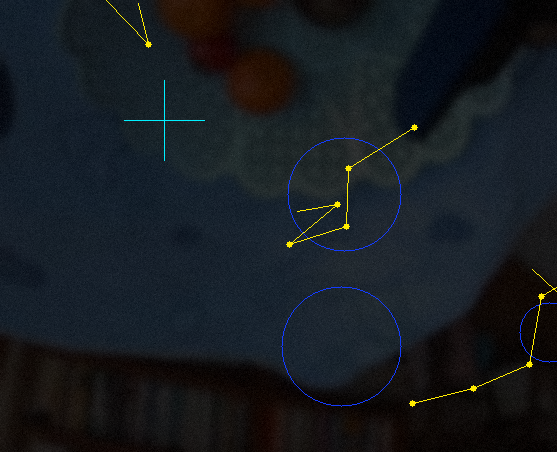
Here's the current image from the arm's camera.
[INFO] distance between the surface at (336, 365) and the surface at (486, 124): 0.297 m
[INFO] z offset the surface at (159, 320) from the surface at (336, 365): 0.083 m
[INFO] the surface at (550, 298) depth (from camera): 2.244 m
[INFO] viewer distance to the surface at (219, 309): 0.535 m
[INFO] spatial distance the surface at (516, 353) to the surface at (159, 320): 3.061 m
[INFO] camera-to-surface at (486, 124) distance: 0.252 m
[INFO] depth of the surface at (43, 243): 0.429 m
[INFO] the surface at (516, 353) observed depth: 2.910 m
